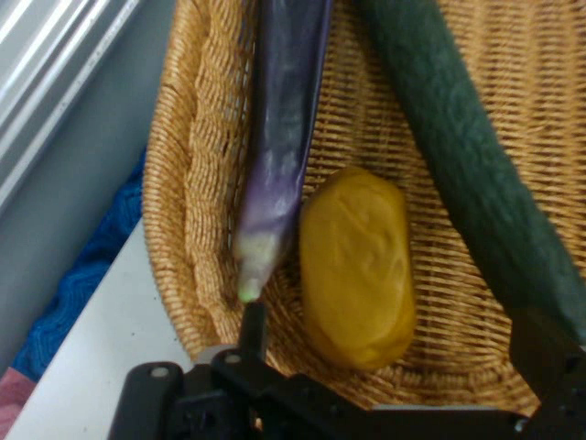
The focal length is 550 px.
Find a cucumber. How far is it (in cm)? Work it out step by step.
Location: (467, 156)
Edge pixels: (439, 189), (505, 154)
Size in pixels = √((505 - 439)² + (189 - 154)²) = 75 px
Physical size ≈ 3.1 cm
Depth = focal length × physical size / size in pixels = 550 × 3.1 / 75 = 22.7 cm
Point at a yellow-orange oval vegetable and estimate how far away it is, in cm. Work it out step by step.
Location: (357, 276)
Edge pixels: (350, 168), (362, 371)
Size in pixels = √((362 - 350)² + (371 - 168)²) = 203 px
Physical size ≈ 9.5 cm
Depth = focal length × physical size / size in pixels = 550 × 9.5 / 203 = 25.7 cm
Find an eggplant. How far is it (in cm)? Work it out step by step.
Location: (279, 137)
Edge pixels: (250, 146), (307, 152)
Size in pixels = √((307 - 250)² + (152 - 146)²) = 57 px
Physical size ≈ 2.9 cm
Depth = focal length × physical size / size in pixels = 550 × 2.9 / 57 = 28.0 cm
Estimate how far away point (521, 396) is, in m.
0.265
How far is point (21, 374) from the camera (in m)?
0.524
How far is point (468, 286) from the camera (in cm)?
28.1
